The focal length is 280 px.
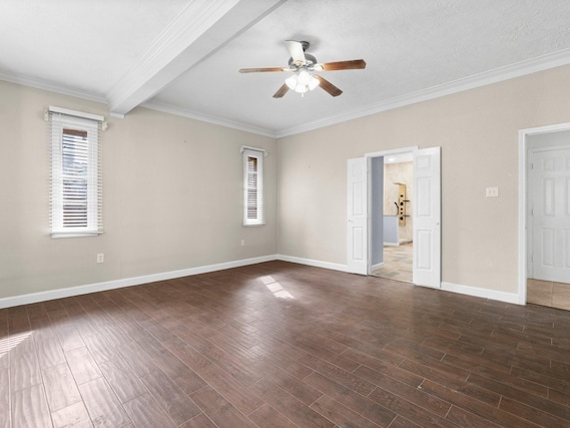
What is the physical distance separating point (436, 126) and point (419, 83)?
68 centimetres

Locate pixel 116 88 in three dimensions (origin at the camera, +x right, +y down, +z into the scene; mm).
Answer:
(-2290, -1709, 3896)

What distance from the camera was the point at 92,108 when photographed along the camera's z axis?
4.16 m

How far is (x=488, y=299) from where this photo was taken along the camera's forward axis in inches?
140

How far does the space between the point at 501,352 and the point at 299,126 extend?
4.98 metres

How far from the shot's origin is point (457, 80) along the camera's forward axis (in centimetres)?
372

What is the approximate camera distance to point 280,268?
5.59m

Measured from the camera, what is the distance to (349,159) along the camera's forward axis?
5.15 metres

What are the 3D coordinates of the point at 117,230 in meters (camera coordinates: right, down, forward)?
(-2.55, 0.25, 4.36)

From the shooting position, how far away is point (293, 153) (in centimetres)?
617

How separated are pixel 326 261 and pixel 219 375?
3.78 meters

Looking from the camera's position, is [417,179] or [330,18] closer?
[330,18]

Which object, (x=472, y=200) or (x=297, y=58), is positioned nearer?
(x=297, y=58)

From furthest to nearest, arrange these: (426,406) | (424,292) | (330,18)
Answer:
(424,292), (330,18), (426,406)

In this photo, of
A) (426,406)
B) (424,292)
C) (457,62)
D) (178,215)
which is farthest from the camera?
(178,215)

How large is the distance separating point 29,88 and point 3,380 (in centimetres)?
347

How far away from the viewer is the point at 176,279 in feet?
15.9

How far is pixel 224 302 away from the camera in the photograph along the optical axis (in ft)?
12.0

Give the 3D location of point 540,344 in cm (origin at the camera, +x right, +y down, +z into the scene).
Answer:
(227, 116, 239)

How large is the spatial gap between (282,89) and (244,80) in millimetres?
696

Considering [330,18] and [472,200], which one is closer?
[330,18]

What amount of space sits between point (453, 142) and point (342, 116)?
202 cm

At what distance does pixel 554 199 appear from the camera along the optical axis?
4273 millimetres
